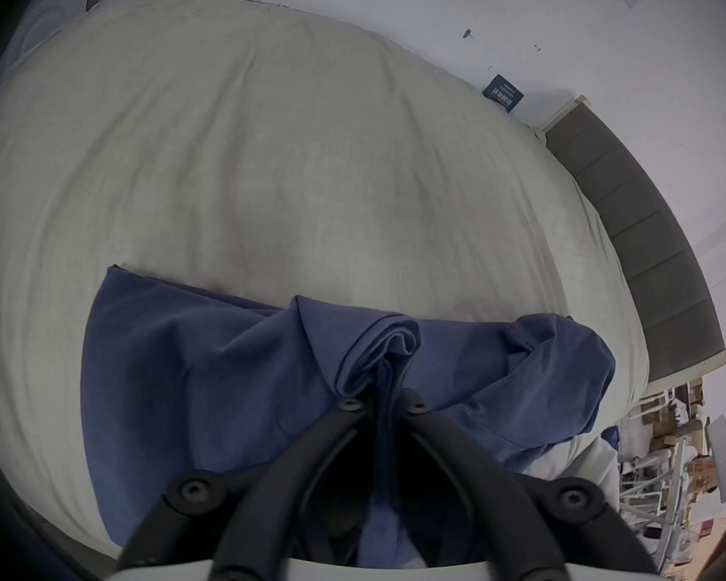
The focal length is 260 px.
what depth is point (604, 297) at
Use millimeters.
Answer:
Maybe 437 mm.
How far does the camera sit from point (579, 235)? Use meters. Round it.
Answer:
Close to 0.48 m.
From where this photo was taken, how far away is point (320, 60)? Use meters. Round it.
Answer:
It's about 0.30 m away.
